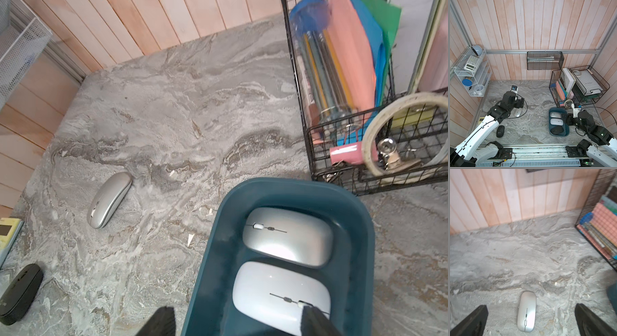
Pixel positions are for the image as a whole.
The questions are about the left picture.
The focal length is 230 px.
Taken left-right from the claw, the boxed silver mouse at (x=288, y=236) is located 56 millimetres right.
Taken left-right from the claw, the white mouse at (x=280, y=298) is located 42 millimetres right.
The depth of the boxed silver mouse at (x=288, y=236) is 269 millimetres.
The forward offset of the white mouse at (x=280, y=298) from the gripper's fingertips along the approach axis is 108 millimetres.
